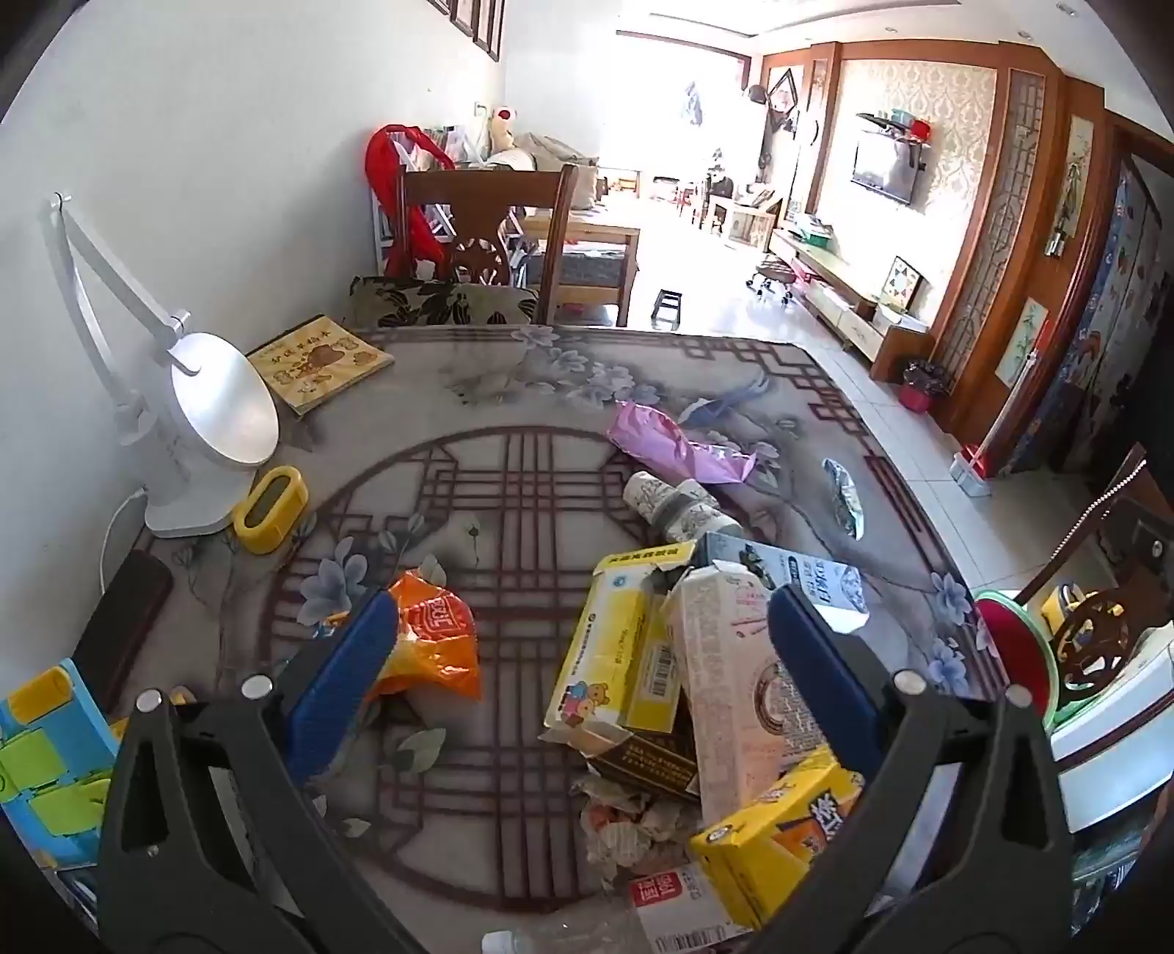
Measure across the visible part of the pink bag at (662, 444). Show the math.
Real size ≈ 13.5 cm
Edge pixels: (613, 422), (742, 481)
Size in pixels = sqrt((742 - 613)^2 + (481 - 422)^2) = 142 px
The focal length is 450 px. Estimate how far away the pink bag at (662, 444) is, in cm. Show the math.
Depth = focal length * real size / size in pixels = 450 * 13.5 / 142 = 42.8 cm
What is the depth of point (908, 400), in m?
2.060
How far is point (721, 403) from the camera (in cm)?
53.5
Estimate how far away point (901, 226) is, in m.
2.204
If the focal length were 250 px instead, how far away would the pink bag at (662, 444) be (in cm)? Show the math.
Depth = focal length * real size / size in pixels = 250 * 13.5 / 142 = 23.8 cm
